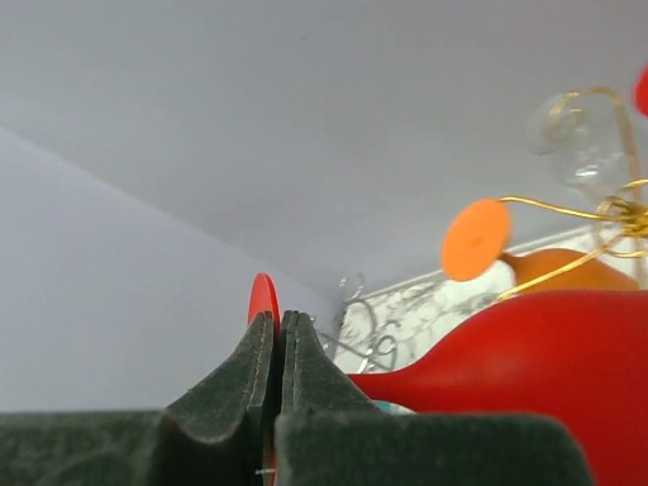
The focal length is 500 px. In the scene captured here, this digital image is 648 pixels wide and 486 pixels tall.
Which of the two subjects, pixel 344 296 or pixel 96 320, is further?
pixel 344 296

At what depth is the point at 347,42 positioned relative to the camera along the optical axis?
0.599 m

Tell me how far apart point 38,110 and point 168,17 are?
385 millimetres

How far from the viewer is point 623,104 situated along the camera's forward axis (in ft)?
1.882

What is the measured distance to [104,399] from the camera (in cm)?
87.5

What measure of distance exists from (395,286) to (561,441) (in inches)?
41.34

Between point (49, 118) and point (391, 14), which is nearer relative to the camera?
point (391, 14)

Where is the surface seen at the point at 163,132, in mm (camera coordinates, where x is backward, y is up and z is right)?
(-828, 186, -269)

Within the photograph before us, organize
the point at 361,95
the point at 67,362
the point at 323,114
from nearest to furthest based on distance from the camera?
the point at 361,95, the point at 323,114, the point at 67,362

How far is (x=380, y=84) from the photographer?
63.9 centimetres

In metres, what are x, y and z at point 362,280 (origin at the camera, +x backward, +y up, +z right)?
(-1.111, -0.084, 0.085)

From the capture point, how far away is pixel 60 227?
91.5 centimetres

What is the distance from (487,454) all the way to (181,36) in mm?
706

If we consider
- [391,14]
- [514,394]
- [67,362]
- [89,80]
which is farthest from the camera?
[67,362]

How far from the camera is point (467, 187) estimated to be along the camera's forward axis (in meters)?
0.767

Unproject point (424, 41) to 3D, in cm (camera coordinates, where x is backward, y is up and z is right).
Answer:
(-57.3, 23.0, 11.4)

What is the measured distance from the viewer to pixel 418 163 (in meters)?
0.750

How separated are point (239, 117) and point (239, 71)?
8.9cm

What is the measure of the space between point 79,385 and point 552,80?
0.870 metres

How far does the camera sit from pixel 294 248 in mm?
1067

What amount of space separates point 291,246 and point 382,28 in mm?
564

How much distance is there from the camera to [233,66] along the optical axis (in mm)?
671

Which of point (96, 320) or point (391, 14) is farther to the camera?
point (96, 320)
